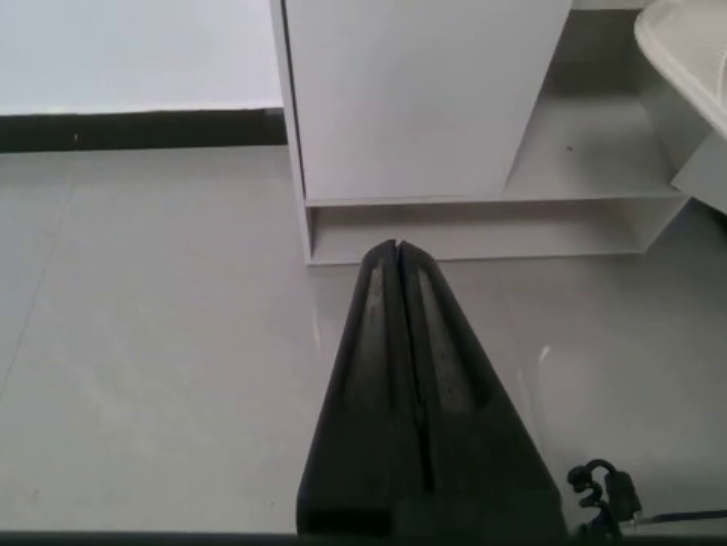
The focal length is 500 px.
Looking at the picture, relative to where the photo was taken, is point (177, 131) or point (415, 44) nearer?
point (415, 44)

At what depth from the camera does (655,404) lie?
0.61 meters

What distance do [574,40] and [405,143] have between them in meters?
0.38

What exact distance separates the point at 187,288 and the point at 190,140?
0.27 meters

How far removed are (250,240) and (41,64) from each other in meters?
0.38

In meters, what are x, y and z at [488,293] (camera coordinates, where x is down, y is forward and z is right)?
(0.029, 0.686, 0.172)

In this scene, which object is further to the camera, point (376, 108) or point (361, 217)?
point (361, 217)

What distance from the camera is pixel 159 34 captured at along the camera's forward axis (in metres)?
0.66

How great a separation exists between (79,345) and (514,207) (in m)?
0.62

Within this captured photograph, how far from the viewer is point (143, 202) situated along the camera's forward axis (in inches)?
29.23

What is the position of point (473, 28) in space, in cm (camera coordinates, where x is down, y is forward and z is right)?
(-20.8, 42.2, 9.3)

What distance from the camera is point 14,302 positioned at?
649 mm

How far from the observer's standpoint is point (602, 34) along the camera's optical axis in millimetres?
709

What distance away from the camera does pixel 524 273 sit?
0.70 m

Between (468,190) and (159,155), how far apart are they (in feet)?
1.66

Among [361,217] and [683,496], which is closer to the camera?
[683,496]

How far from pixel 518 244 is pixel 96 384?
58.8 centimetres

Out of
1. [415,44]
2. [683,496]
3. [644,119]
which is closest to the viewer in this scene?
[415,44]

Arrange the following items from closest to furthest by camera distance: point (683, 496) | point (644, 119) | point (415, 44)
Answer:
point (415, 44), point (683, 496), point (644, 119)

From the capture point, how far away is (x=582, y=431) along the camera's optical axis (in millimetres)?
584

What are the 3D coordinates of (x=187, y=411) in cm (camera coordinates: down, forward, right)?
(16.5, 58.0, -21.1)

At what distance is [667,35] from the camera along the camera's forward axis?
34.8 centimetres

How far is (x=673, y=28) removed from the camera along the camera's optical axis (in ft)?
1.14
